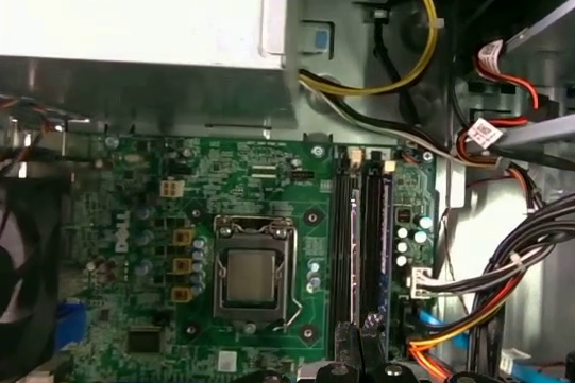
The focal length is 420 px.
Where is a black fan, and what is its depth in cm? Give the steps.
Pixel: (28, 210)
Edge pixels: (29, 178), (29, 371)
Size in pixels = 371 - 178 = 193 px
True size: about 9.2 cm
Distance from the camera = focal length * true size / size in pixels = 420 * 9.2 / 193 = 20.0 cm
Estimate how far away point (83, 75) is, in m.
0.15
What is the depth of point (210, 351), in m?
0.27
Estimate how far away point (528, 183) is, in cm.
25.2
